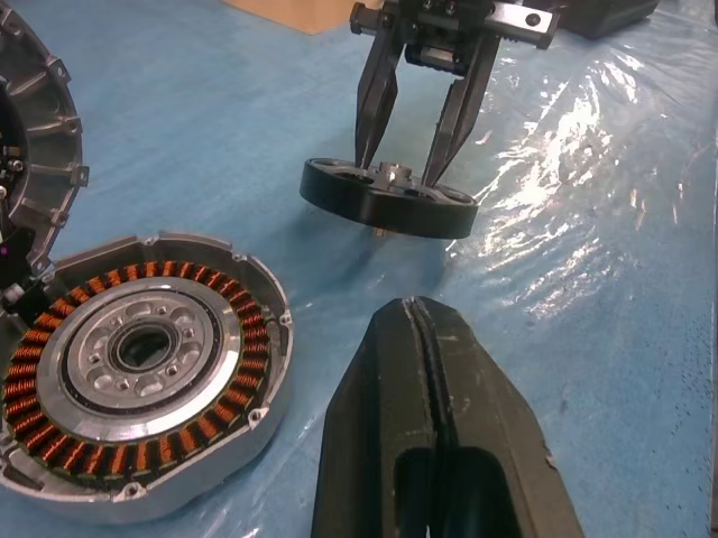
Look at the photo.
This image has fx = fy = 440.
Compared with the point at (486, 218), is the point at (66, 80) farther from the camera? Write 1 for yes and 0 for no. 0
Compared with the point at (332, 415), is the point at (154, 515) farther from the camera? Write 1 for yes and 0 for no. 1
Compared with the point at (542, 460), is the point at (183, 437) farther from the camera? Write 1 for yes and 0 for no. 1
